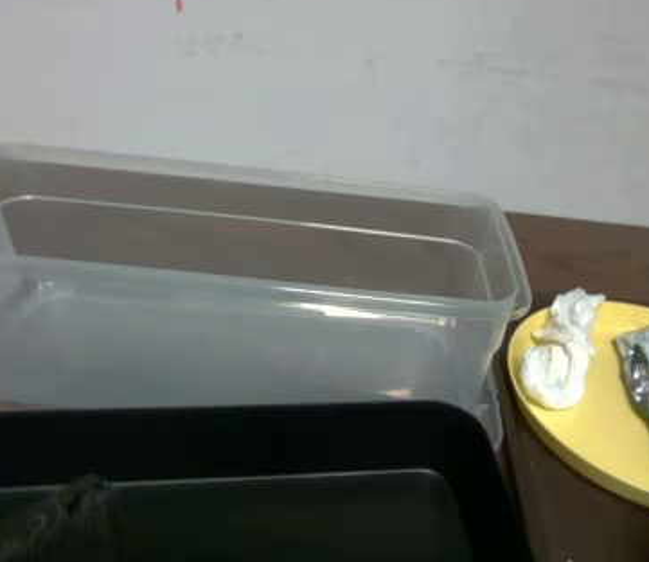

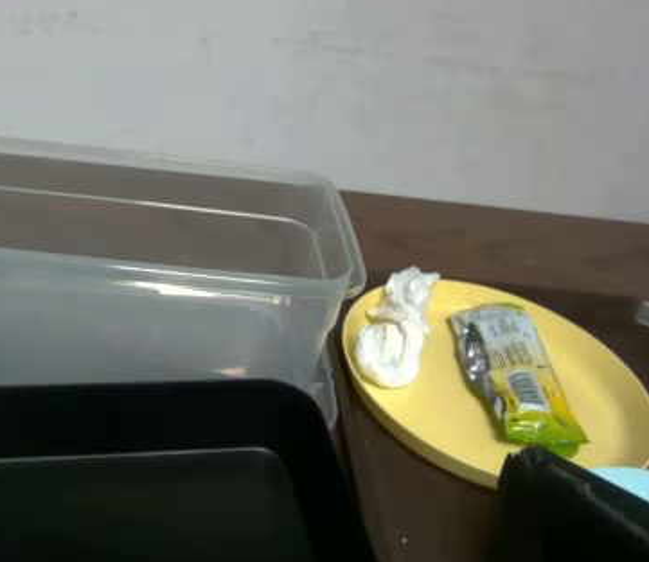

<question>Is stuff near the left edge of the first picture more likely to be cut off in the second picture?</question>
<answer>yes</answer>
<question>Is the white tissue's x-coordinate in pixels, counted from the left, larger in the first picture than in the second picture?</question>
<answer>yes</answer>
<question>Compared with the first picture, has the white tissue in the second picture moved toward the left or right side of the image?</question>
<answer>left</answer>
